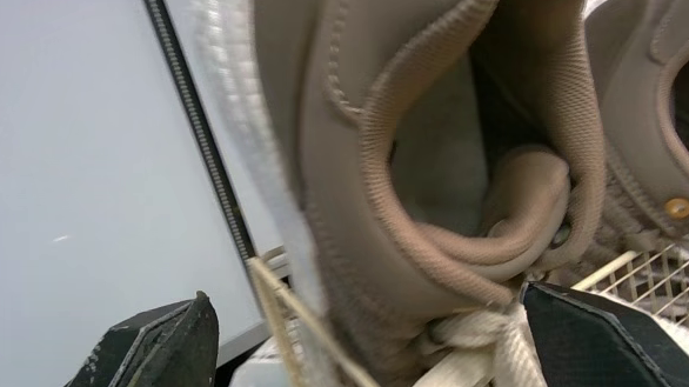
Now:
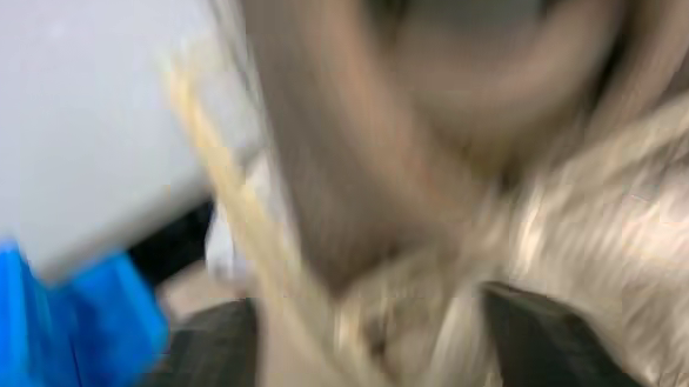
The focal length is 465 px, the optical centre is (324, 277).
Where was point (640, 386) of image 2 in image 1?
on the gripper
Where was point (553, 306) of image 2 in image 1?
on the gripper
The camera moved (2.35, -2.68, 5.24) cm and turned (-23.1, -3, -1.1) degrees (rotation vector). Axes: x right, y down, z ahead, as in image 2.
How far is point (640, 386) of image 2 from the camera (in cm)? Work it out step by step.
Same point in image 1: it moves with the camera, so can't triangulate
Estimated depth ≈ 6.3 cm
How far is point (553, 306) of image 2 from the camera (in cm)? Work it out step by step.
Same point in image 1: it moves with the camera, so can't triangulate
Estimated depth ≈ 8.1 cm
